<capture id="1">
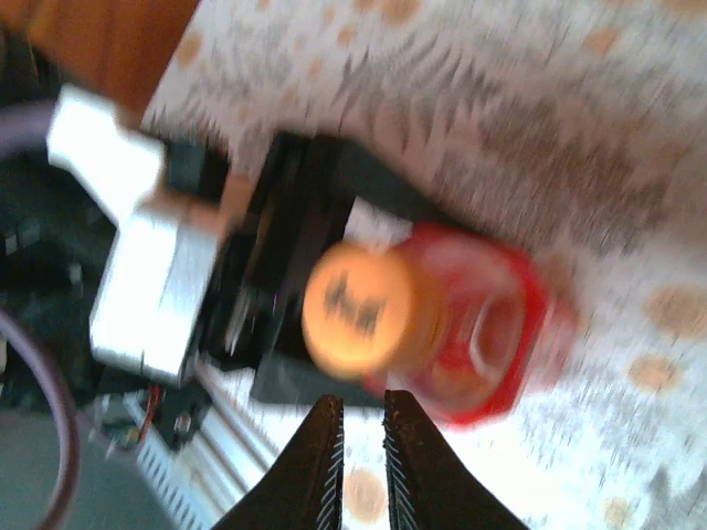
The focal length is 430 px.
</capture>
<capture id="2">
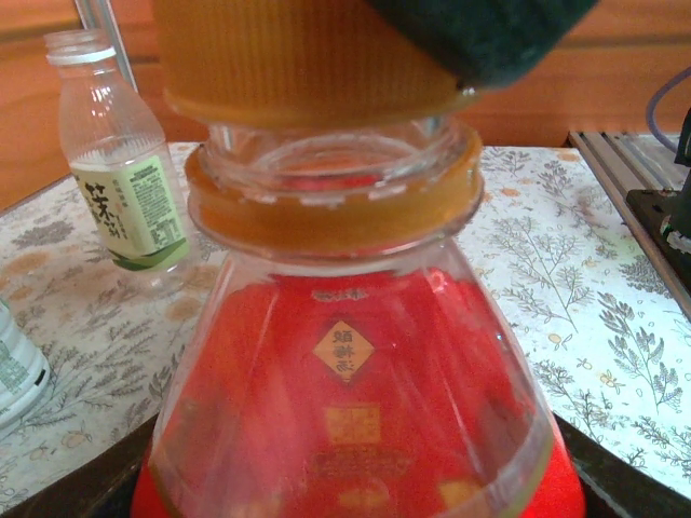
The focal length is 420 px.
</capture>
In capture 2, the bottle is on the left.
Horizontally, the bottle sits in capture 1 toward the right.
